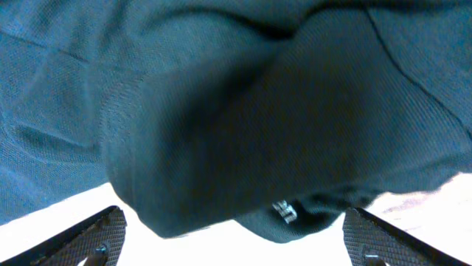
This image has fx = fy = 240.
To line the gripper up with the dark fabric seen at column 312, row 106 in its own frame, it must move 1.7 inches up.
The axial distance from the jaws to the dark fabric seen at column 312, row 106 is 0.3 inches.
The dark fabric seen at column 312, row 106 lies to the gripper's right.
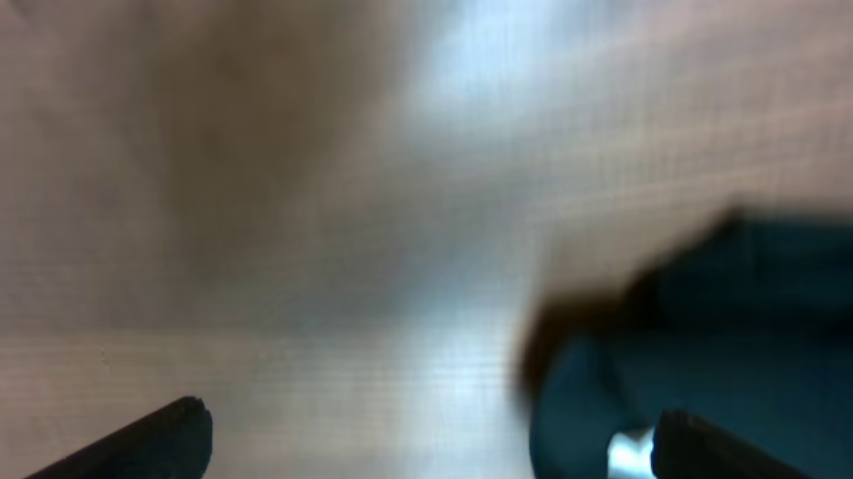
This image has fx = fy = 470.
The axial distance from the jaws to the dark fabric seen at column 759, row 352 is 3.4 inches.
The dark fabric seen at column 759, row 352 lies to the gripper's right.
